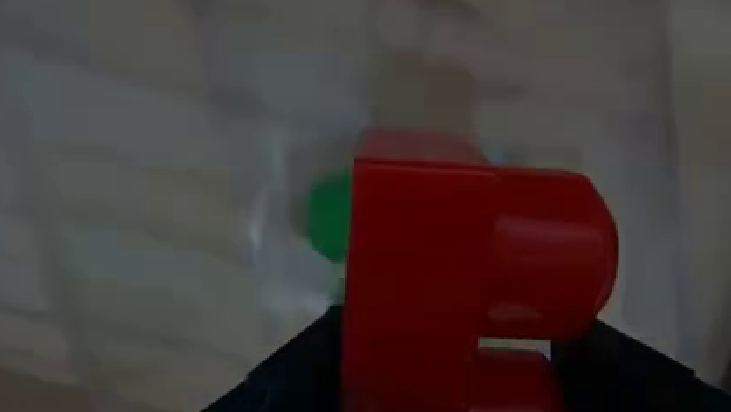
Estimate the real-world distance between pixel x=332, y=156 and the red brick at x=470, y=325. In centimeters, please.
About 12.8 cm apart.
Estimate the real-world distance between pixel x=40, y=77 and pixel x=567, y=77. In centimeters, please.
About 17.7 cm apart.
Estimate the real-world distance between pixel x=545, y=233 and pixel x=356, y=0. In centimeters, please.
About 13.5 cm apart.
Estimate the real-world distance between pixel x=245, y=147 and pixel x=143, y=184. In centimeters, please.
About 3.9 cm apart.
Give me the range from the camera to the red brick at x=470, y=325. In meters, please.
The depth is 0.074 m.
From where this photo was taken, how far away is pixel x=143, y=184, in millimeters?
The camera is 203 mm from pixel x=143, y=184.
